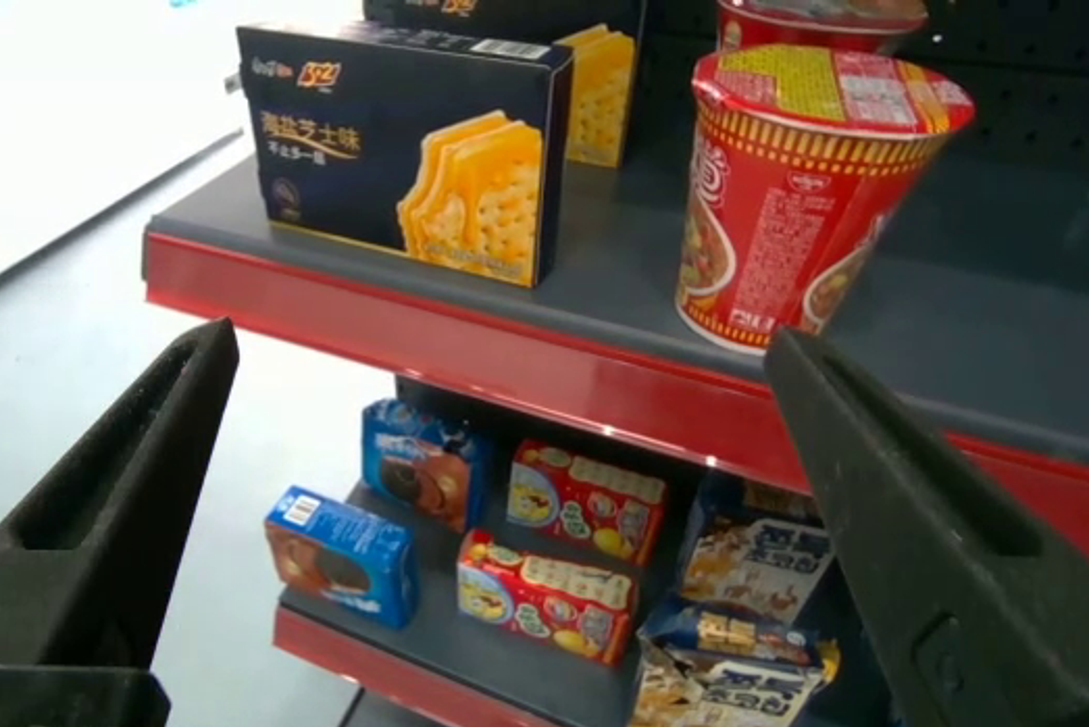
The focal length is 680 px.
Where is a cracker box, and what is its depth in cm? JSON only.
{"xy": [407, 146], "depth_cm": 28.1}
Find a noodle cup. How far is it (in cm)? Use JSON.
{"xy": [811, 188], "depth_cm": 22.0}
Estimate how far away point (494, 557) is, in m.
0.551
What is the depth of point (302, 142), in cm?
30.0
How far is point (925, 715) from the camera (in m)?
0.084
